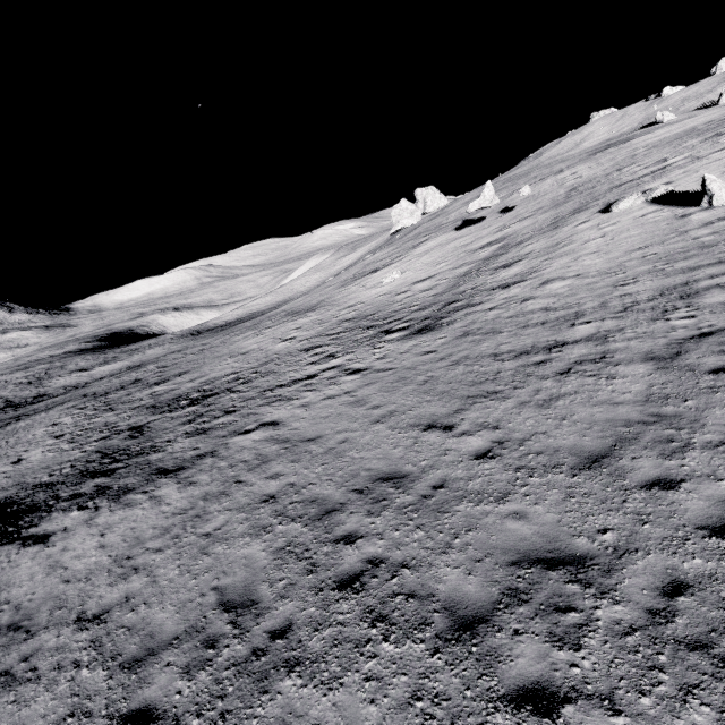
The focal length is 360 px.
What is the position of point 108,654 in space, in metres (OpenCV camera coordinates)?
(-4.82, 5.53, 6.87)

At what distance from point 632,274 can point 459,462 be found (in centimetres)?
1207

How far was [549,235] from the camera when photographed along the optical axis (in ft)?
78.3

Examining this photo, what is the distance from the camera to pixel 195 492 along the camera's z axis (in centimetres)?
1170

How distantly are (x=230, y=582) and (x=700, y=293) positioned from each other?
51.2 ft

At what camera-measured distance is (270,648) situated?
233 inches

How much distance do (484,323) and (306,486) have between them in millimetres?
10928

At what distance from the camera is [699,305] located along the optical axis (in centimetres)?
1097

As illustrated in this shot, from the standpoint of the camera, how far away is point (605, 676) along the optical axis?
4180 millimetres

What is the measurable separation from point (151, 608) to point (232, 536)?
202cm

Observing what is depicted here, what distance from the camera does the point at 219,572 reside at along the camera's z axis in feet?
26.1

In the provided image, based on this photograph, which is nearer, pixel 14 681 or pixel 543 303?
pixel 14 681

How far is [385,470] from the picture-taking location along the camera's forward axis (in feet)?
30.7

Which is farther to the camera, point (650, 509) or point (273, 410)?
point (273, 410)

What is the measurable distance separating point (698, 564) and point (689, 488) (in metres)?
1.48

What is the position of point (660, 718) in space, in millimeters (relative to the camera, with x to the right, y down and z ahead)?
(3069, 3663, 3727)

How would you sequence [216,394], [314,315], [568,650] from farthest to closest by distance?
[314,315]
[216,394]
[568,650]

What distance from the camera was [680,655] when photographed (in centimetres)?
412

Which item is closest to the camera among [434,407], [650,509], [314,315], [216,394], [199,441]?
[650,509]

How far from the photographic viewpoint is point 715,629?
13.9 ft

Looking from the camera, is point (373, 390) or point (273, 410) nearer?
point (373, 390)

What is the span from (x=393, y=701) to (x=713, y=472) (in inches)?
243

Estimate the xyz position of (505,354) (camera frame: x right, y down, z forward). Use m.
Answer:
(5.15, -0.31, 13.03)
